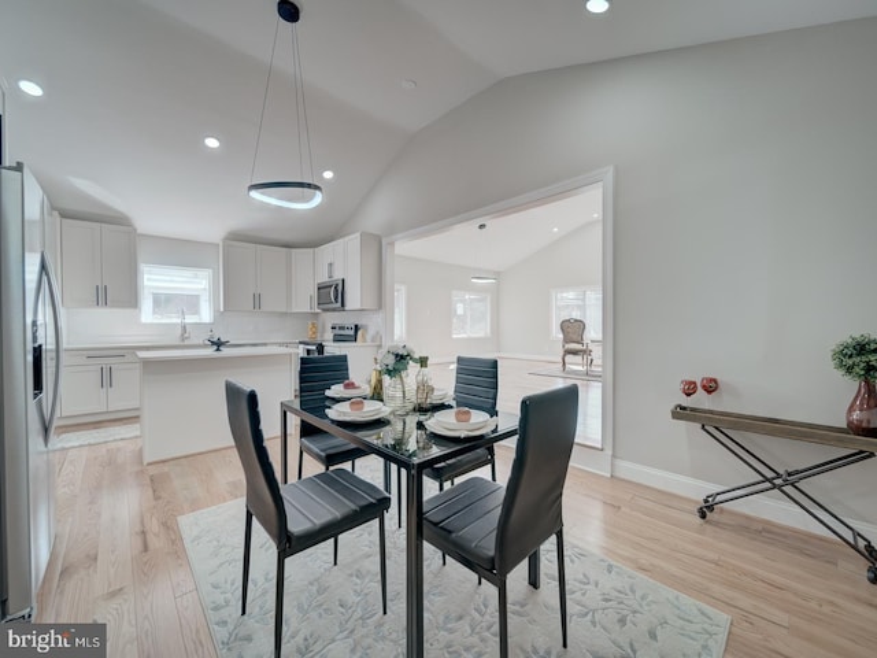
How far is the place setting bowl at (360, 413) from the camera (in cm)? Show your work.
Endpoints: (325, 411), (390, 411)
Physical size ≈ 30.7 cm
Size in the image = 390 - 325 = 65 px
Focal length ≈ 370 px
Depth = focal length × physical size / size in the image = 370 × 30.7 / 65 = 174.8 cm
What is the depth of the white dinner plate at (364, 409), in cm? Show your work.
Endpoints: (326, 409), (384, 408)
Physical size ≈ 27.8 cm
Size in the image = √((384 - 326)² + (409 - 408)²) = 58 px
Depth = focal length × physical size / size in the image = 370 × 27.8 / 58 = 177.3 cm
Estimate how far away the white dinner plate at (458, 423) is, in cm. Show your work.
Endpoints: (431, 417), (489, 420)
Physical size ≈ 25.1 cm
Size in the image = √((489 - 431)² + (420 - 417)²) = 58 px
Depth = focal length × physical size / size in the image = 370 × 25.1 / 58 = 160.1 cm
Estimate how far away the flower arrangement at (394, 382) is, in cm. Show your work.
Endpoints: (399, 344), (395, 413)
Physical size ≈ 36.6 cm
Size in the image = √((399 - 395)² + (413 - 344)²) = 69 px
Depth = focal length × physical size / size in the image = 370 × 36.6 / 69 = 196.3 cm
